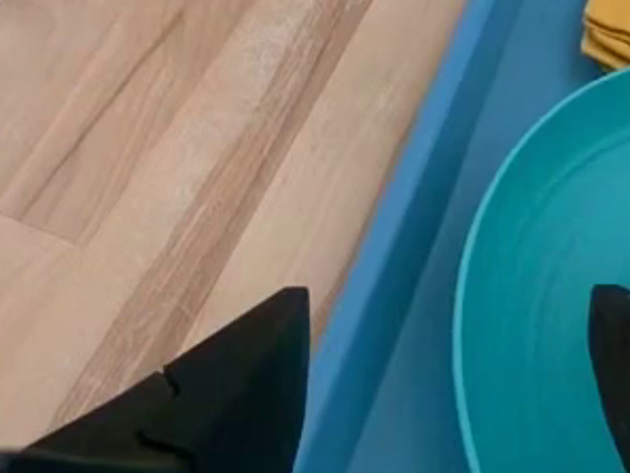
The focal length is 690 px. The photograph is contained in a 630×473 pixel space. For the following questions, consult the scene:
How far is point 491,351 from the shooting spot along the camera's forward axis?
0.701ft

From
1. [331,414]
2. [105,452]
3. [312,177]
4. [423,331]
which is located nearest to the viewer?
[105,452]

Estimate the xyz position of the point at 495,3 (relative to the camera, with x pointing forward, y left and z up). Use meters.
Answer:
(0.272, -0.074, 0.096)

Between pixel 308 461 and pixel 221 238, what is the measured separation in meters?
0.084

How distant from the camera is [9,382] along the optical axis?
0.224m

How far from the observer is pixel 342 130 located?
0.269 m

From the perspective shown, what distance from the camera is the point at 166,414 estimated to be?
0.068m

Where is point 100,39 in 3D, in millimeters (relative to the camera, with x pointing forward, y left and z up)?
(286, 87, 81)

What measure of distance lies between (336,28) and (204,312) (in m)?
0.136

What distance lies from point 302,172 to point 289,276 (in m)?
0.042

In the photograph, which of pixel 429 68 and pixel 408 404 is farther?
pixel 429 68

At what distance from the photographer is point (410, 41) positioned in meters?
0.290

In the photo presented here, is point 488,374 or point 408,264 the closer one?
point 488,374

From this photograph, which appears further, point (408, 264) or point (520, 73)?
point (520, 73)

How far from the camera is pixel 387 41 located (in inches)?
11.42

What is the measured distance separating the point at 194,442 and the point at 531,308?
180 mm

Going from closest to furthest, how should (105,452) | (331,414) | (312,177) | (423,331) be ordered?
(105,452) → (331,414) → (423,331) → (312,177)

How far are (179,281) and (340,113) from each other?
0.298 ft

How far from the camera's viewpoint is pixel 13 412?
220mm

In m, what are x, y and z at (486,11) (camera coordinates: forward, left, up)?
(0.268, -0.069, 0.090)

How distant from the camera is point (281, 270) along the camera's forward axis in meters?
0.242

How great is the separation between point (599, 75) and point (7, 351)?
248 millimetres

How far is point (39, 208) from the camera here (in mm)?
251
